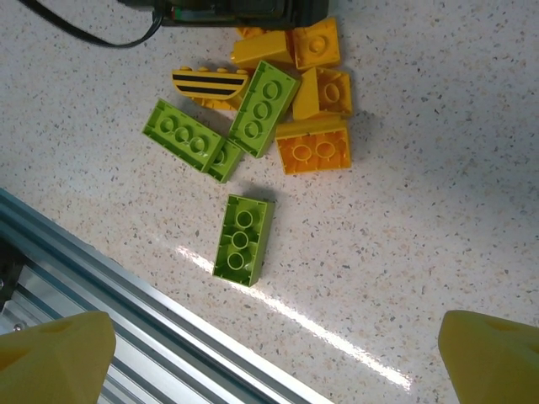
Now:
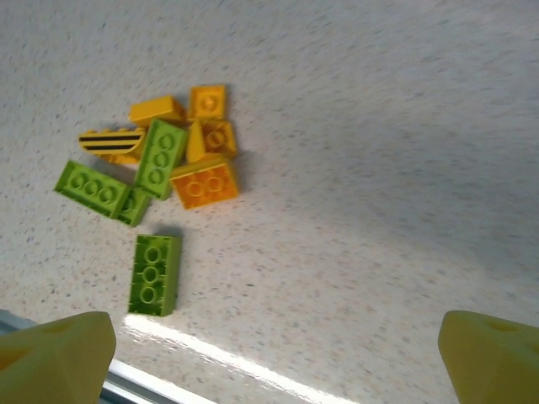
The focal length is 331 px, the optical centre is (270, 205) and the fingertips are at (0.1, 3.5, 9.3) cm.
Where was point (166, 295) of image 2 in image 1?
[255, 264]
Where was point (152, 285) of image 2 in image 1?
[241, 251]
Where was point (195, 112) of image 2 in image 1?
[307, 55]
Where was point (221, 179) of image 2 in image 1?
[333, 146]
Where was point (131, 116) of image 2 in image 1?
[235, 56]
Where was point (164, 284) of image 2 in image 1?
[255, 253]
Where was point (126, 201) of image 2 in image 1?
[219, 154]
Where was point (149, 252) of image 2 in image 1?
[241, 216]
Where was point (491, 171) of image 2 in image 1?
out of view
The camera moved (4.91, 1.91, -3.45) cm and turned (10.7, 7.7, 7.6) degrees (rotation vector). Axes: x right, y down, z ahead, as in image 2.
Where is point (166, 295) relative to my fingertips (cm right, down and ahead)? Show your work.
Match in image 1: (255, 264)
Lens distortion: small
Corrected for the turn = (255, 264) rotated by (-10.7, -7.7, -7.6) degrees = (221, 337)
Disparity in x = 221 - 166 = 55 px
Pixels from centre = 221 - 270 = -49 px
Depth = (focal length · move right - pixels from centre · move ahead) / disparity = (331 · 4.91 - (-49) · (-3.45)) / 55 = (1625.21 - 169.05) / 55 = 1456.16 / 55 = 26.5 cm
Right of the camera = (x - centre x) · depth / focal length = (166 - 270) · 26.5 / 331 = -8.3 cm
Down from the camera = (y - centre y) · depth / focal length = (295 - 205) · 26.5 / 331 = 7.2 cm
From the fingertips = (right, down, depth) - fingertips = (-8.3, 7.2, 26.5) - (0.1, 3.5, 9.3) = (-8.4, 3.7, 17.2) cm
Between the fingers? no
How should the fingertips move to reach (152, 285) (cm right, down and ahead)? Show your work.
Match in image 1: (241, 251)
Lens distortion: small
Corrected for the turn = (241, 251) rotated by (-10.7, -7.7, -7.6) degrees = (204, 325)
Disparity in x = 204 - 152 = 52 px
Pixels from centre = 204 - 270 = -66 px
Depth = (focal length · move right - pixels from centre · move ahead) / disparity = (331 · 4.91 - (-66) · (-3.45)) / 52 = (1625.21 - 227.7) / 52 = 1397.51 / 52 = 26.9 cm
Right of the camera = (x - centre x) · depth / focal length = (152 - 270) · 26.9 / 331 = -9.6 cm
Down from the camera = (y - centre y) · depth / focal length = (285 - 205) · 26.9 / 331 = 6.5 cm
From the fingertips = (right, down, depth) - fingertips = (-9.6, 6.5, 26.9) - (0.1, 3.5, 9.3) = (-9.7, 3.0, 17.6) cm
Between the fingers? no
